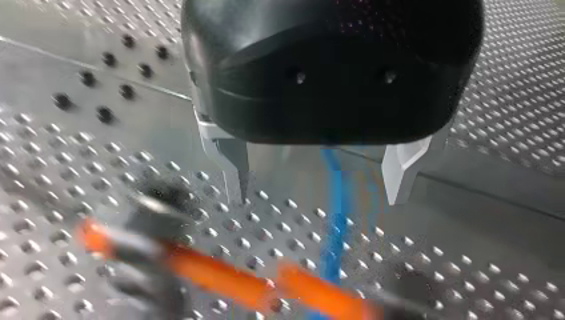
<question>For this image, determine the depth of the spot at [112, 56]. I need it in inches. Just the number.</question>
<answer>12.5</answer>
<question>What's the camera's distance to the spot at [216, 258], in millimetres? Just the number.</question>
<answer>223</answer>
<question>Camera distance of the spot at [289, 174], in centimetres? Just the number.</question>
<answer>28.1</answer>
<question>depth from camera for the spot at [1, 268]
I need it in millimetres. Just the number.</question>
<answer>193</answer>
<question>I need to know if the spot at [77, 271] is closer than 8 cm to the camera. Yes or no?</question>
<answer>No.</answer>
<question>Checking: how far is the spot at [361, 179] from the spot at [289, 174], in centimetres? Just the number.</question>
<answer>5.4</answer>
